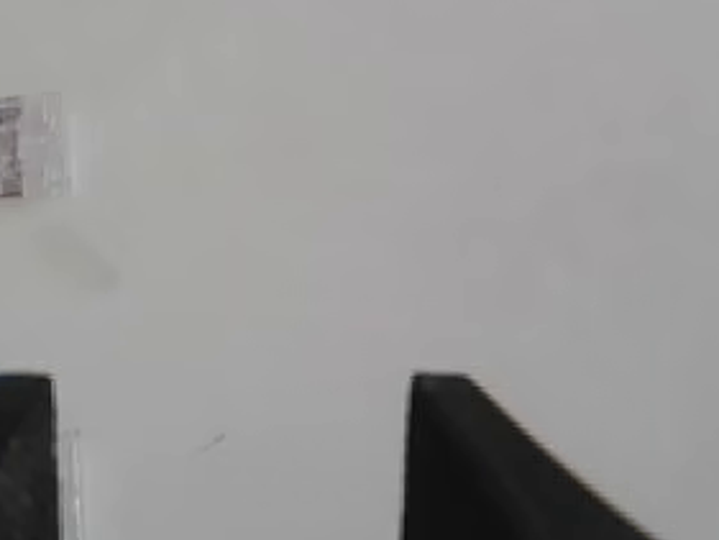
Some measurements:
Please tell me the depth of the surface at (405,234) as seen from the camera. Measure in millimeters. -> Approx. 398 millimeters.
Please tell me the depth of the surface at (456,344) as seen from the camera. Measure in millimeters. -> Approx. 379 millimeters.
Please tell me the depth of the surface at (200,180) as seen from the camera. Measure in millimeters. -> Approx. 402 millimeters.
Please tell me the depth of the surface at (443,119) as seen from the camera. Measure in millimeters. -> Approx. 426 millimeters.
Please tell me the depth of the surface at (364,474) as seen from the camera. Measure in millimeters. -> Approx. 353 millimeters.
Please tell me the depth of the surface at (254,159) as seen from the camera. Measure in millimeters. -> Approx. 409 millimeters.
